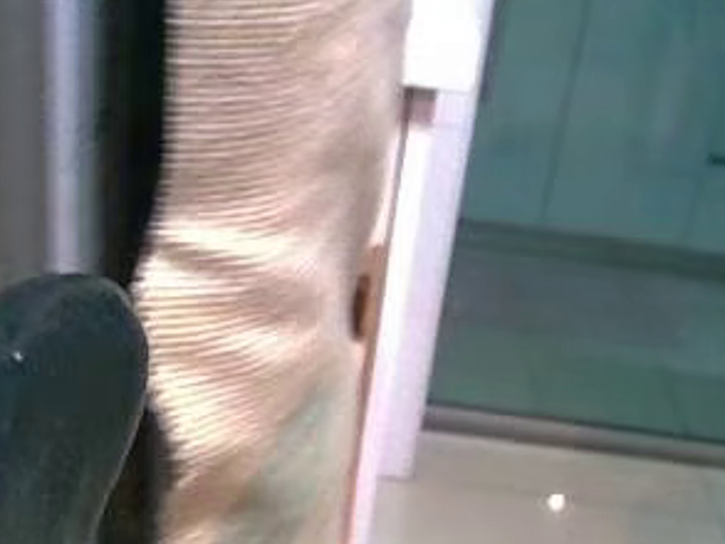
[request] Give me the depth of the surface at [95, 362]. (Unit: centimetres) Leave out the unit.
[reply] 9.0
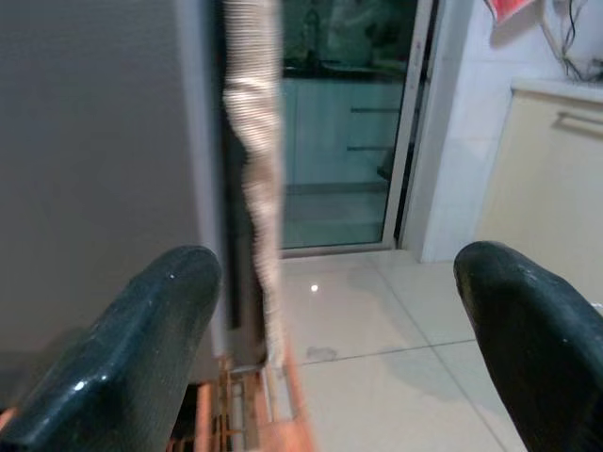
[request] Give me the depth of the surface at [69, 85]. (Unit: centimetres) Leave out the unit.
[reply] 20.5
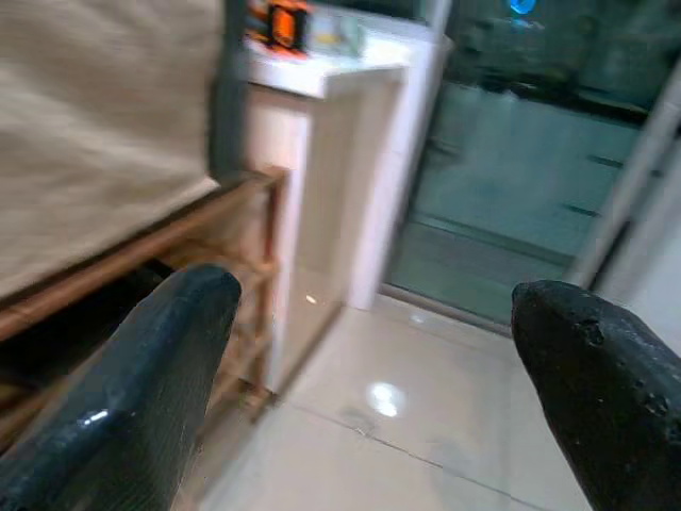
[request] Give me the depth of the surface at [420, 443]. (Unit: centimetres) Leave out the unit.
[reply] 97.5
